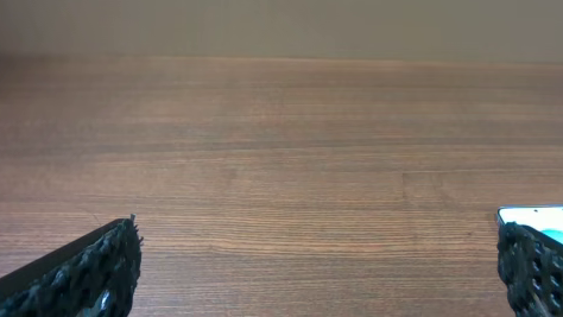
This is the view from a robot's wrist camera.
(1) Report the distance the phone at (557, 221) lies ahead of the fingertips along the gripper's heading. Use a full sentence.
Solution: The axial distance from the jaws to the phone at (557, 221) is 17.8 cm.
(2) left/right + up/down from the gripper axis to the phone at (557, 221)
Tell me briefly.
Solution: Go 19.6 cm to the right and 15.9 cm down.
